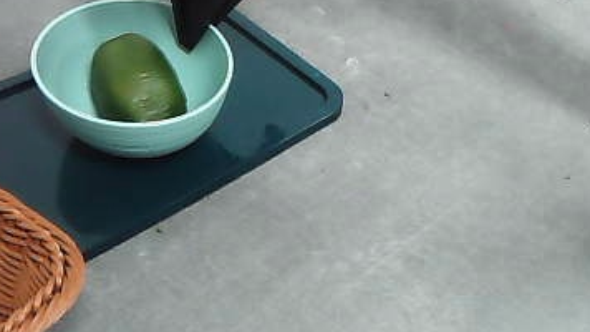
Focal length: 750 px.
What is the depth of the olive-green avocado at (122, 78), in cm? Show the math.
Real size ≈ 5.6 cm
Edges: (90, 78), (176, 78)
Size in the image = 176 − 90 = 86 px
Depth = focal length × real size ÷ size in the image = 750 × 5.6 ÷ 86 = 48.8 cm
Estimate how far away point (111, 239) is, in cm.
44.8
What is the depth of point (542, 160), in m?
0.556
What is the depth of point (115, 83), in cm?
48.7
